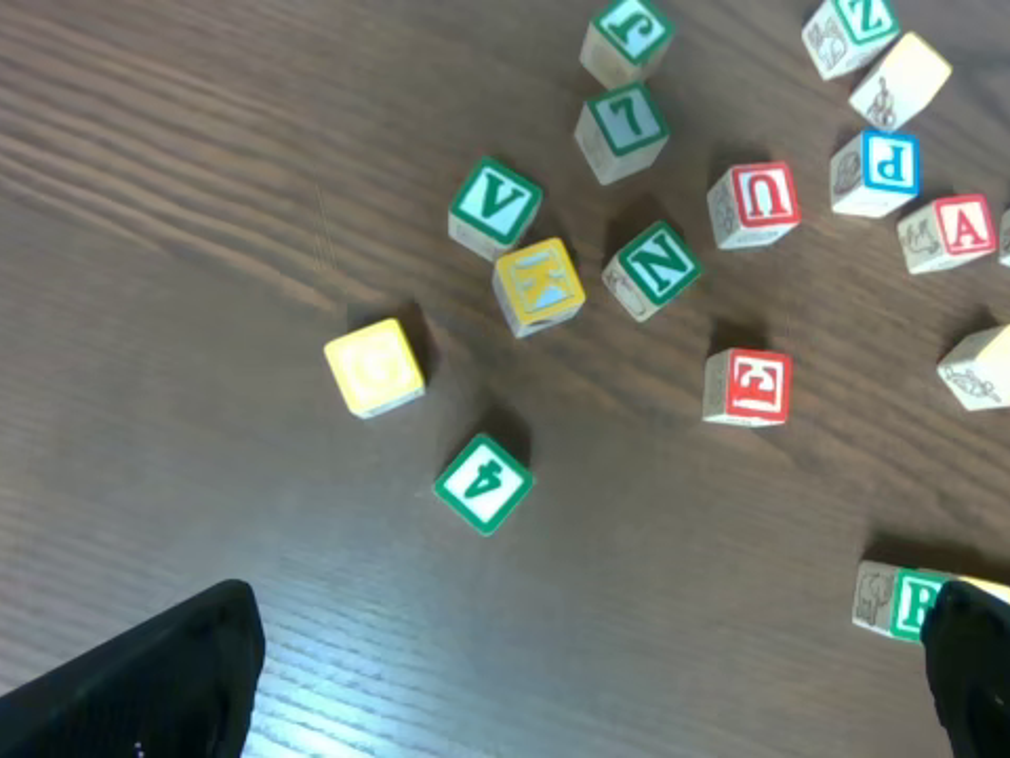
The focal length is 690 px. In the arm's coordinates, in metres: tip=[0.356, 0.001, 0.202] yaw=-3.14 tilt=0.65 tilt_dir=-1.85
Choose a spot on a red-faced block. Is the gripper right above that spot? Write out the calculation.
Red-faced block: pixel (748, 375)
Going straight down, the gripper lands at: (489, 535)
Error right in the image ≈ 0.109 m
Error up in the image ≈ 0.069 m
Image right, in the arm's axes = (cos(yaw), sin(yaw)) = (cos(-3.14), sin(-3.14)) = (-1.000, -0.002)
Image up, in the arm's axes = (-sin(yaw), cos(yaw)) = (0.002, -1.000)
Move = error right × image right + error up × image up = 0.109 × (-1.000, -0.002) + 0.069 × (0.002, -1.000) = (-0.109, -0.069) m
Goal = tip + move = (0.356, 0.001) + (-0.109, -0.069) = (0.247, -0.068) m
Distance to move = √((-0.109)² + (-0.069)²) = 0.129 m
Lined up (within 0.02 m)? 0.129 ≥ 0.02, so no
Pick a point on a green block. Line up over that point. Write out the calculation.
Green block: pixel (482, 485)
Going straight down, the gripper lands at: (489, 535)
Error right in the image ≈ -0.003 m
Error up in the image ≈ 0.020 m
Image right, in the arm's axes = (cos(yaw), sin(yaw)) = (cos(-3.14), sin(-3.14)) = (-1.000, -0.002)
Image up, in the arm's axes = (-sin(yaw), cos(yaw)) = (0.002, -1.000)
Move = error right × image right + error up × image up = -0.003 × (-1.000, -0.002) + 0.020 × (0.002, -1.000) = (0.003, -0.020) m
Goal = tip + move = (0.356, 0.001) + (0.003, -0.020) = (0.359, -0.019) m
Distance to move = √(0.003² + (-0.020)²) = 0.02022 m
Lined up to begin with (within 0.02 m)? 0.02022 ≥ 0.02, so no
